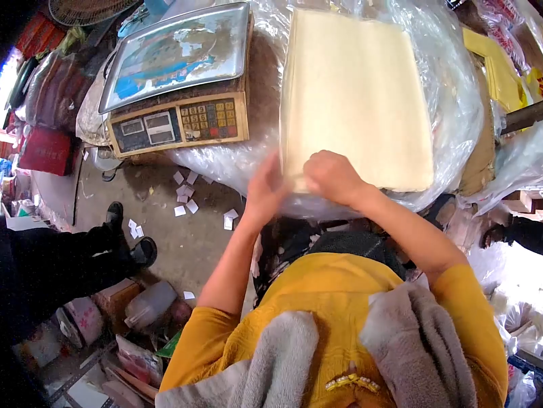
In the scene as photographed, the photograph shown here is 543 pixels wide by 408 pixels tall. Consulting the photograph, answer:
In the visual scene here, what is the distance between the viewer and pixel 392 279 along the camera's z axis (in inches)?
12.22

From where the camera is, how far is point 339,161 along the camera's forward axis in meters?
0.325

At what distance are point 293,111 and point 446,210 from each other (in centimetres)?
46.2

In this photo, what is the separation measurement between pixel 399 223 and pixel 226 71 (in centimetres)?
37.9

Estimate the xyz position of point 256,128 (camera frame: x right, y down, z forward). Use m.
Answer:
(-0.031, -0.151, 0.402)

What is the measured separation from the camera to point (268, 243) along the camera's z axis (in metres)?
0.462

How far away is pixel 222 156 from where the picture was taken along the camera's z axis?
39.8cm

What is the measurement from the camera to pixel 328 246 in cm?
43.7

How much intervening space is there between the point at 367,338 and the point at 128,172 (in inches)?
43.76

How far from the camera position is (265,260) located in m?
0.459

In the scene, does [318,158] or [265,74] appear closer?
[318,158]

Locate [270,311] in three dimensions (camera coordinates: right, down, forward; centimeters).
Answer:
(-0.4, 14.2, 25.1)

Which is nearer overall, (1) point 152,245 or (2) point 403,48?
(2) point 403,48

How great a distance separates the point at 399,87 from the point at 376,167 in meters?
0.219

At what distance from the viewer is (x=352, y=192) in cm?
31.1

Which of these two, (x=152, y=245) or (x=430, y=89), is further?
(x=152, y=245)

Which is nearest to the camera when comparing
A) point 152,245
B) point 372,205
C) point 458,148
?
point 372,205

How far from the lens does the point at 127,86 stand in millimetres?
303

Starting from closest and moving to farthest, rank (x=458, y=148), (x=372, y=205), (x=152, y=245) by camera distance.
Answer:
(x=372, y=205)
(x=458, y=148)
(x=152, y=245)

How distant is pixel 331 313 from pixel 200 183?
2.539ft

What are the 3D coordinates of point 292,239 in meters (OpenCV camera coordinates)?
(0.045, 0.079, 0.463)

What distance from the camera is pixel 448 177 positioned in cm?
34.5

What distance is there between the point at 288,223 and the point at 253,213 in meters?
0.136
